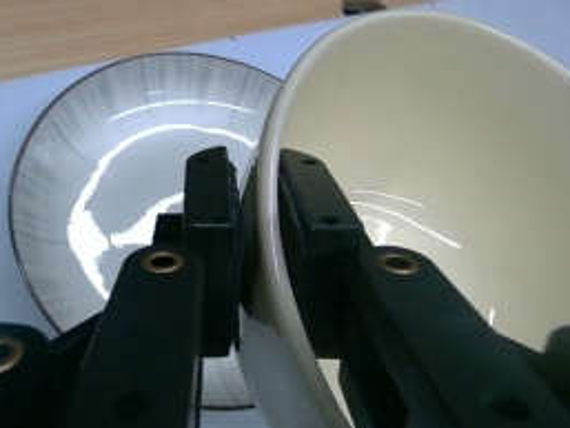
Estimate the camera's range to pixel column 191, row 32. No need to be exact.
34 cm.
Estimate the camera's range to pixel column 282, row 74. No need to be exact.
32 cm.
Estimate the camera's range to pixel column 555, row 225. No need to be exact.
13 cm.
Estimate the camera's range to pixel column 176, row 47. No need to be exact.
32 cm.
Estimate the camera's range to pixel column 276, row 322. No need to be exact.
8 cm.
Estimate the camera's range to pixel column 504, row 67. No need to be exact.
12 cm.
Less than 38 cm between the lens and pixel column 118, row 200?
Yep.
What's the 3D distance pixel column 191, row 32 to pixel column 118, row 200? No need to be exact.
16 cm.
